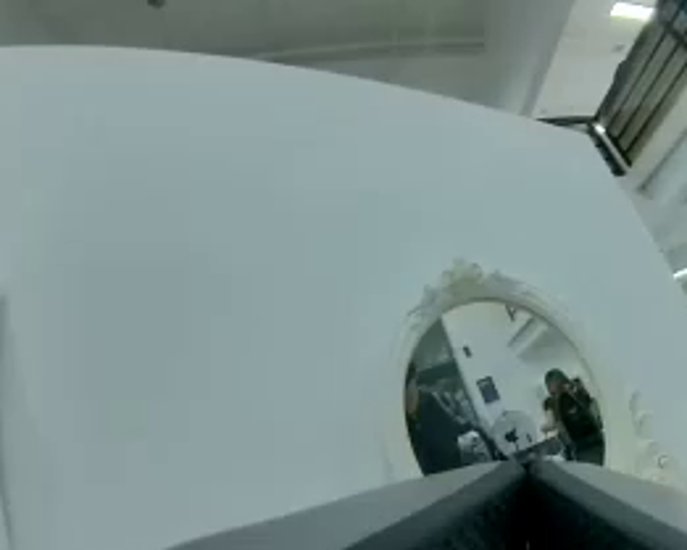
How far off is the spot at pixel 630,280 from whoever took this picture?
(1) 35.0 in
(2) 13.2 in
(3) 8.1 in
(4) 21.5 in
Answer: 1
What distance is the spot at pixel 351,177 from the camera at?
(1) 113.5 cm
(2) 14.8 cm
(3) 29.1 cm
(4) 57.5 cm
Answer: 1
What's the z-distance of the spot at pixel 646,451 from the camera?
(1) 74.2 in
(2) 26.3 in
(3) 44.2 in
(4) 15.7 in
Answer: 2
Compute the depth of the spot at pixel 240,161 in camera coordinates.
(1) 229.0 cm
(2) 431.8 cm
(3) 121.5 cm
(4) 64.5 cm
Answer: 3
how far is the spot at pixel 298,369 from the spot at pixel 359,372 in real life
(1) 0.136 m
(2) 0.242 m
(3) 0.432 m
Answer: 1
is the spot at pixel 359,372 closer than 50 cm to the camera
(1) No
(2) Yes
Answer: 1
